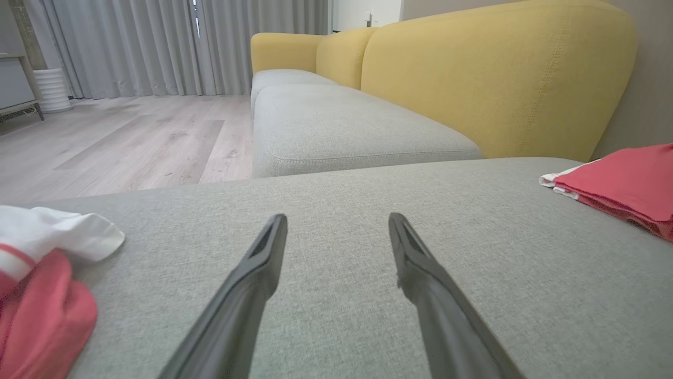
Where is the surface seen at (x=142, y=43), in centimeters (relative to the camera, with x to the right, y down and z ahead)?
(-215.5, -175.1, 273.7)

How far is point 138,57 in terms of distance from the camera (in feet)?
9.130

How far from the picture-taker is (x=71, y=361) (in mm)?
122

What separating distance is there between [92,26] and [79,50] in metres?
0.309

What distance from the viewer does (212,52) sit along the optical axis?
2.967 m

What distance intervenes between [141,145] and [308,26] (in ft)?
8.336

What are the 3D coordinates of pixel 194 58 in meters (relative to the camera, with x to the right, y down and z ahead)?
(-1.671, -1.669, 2.942)

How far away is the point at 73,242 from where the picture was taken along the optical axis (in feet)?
0.549

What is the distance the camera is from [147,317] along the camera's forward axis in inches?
5.84

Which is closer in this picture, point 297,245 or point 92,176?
point 297,245

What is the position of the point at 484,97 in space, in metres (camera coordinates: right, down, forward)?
(0.400, -0.283, 0.688)

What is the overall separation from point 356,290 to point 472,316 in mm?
114

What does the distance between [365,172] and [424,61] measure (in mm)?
789

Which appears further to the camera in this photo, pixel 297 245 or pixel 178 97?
pixel 178 97

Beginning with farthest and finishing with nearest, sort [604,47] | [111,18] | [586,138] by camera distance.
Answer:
[111,18] → [586,138] → [604,47]

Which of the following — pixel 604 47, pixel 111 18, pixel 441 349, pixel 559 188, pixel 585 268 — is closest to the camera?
pixel 441 349

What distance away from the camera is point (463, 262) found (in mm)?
196

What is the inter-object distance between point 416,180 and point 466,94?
573 millimetres

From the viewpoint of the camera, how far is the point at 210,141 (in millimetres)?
1616

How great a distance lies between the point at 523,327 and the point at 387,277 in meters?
0.086

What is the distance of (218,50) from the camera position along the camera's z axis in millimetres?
2975

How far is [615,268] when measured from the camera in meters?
0.199

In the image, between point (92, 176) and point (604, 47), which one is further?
point (92, 176)
